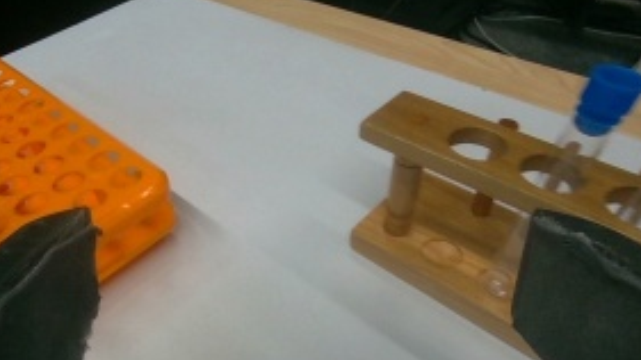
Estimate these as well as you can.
Operator: For my lab report, what is the width of the blue cap near (617, 85)? I need it in millimetres. Just the number.
Robot: 15
